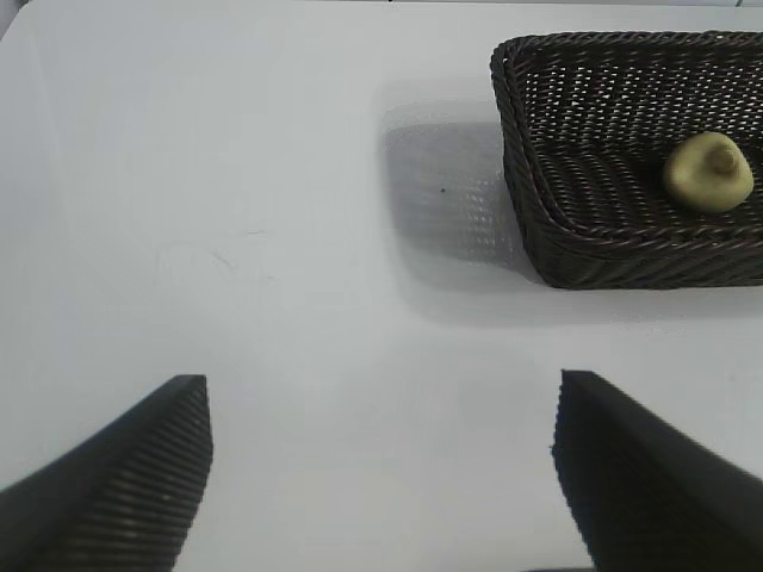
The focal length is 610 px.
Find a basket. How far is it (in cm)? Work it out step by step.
Pixel: (597, 106)
Opposite edges: (627, 32), (627, 287)
Size in pixels = 287 - 32 = 255 px
Physical size ≈ 18.4 cm
Distance from the camera = focal length · physical size / size in pixels = 610 · 18.4 / 255 = 44.0 cm
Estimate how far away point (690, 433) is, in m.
0.38
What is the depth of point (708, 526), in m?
0.07
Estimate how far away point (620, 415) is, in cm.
10.0
